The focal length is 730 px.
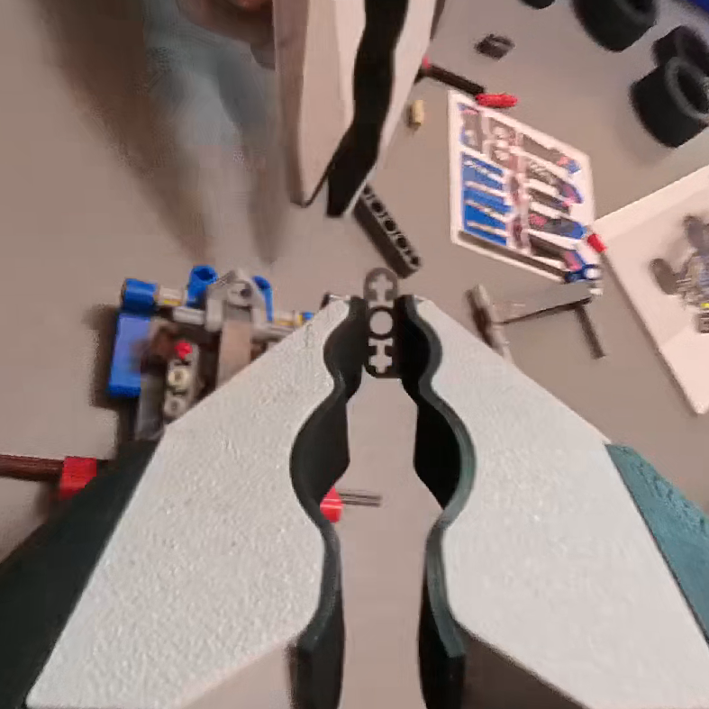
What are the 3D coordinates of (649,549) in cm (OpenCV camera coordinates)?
(3.3, 2.1, 7.8)

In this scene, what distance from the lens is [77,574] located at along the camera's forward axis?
0.251ft

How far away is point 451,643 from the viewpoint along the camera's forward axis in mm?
69

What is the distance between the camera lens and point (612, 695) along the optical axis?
0.063m

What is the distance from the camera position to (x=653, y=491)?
0.281ft

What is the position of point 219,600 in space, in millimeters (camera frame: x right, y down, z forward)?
(-13, 25, 73)

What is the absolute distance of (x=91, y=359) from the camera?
0.673 ft

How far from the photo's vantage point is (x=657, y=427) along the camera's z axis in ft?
1.049

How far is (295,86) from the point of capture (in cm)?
19.3

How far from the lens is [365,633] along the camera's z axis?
0.218 metres

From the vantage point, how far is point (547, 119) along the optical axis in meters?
0.354

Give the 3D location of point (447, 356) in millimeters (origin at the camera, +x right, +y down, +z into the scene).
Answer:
(15, 1, 111)
